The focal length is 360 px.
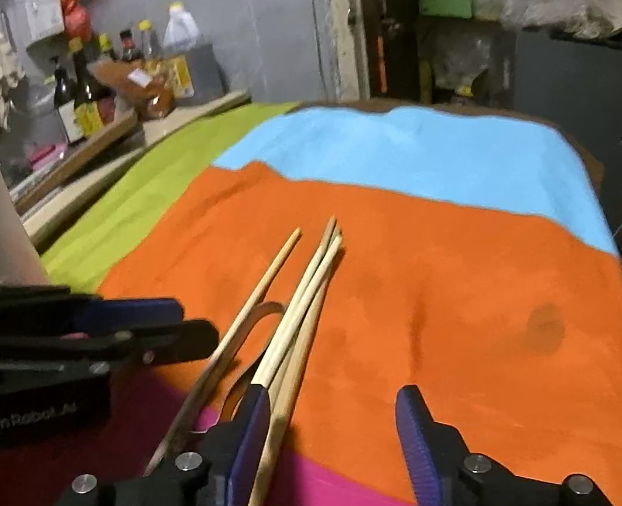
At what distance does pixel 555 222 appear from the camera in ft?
0.650

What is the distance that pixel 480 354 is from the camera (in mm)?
145

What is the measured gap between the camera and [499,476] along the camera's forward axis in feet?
0.201

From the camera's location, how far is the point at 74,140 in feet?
2.451

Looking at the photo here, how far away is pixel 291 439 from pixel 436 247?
0.136m

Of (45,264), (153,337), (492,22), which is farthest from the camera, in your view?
(492,22)

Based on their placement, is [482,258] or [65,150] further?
[65,150]

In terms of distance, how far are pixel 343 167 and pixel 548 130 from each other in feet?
0.753

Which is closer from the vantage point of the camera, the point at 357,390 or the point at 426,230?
the point at 357,390

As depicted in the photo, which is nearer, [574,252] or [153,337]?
[153,337]

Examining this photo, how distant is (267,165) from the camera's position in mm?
308

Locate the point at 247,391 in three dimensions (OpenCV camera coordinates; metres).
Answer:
(-0.021, 0.044, 0.108)

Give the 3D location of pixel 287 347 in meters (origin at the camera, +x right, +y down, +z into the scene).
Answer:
(-0.011, 0.044, 0.162)

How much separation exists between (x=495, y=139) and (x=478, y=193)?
10.1 centimetres

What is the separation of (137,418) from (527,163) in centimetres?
32.9

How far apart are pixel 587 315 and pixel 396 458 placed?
0.413 feet

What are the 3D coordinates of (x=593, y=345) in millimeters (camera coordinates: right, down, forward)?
(138, 40, 132)

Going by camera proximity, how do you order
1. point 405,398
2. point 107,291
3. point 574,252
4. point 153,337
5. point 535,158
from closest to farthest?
point 405,398, point 153,337, point 574,252, point 107,291, point 535,158

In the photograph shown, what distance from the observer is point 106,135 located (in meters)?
0.477

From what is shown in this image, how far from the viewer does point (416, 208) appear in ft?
0.780

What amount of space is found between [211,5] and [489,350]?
83.3 cm

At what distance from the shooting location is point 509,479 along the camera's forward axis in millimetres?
60

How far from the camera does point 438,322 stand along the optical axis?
164 millimetres
